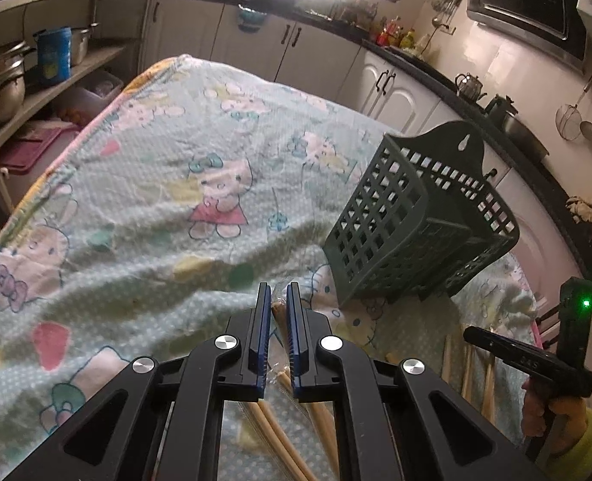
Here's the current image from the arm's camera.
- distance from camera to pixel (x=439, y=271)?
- 22.3 cm
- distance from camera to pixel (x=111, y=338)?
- 12.9 cm
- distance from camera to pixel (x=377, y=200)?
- 19.0 cm
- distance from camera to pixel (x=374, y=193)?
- 19.0 cm
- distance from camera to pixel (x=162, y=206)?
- 20.5 cm
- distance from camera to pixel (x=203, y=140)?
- 28.5 cm
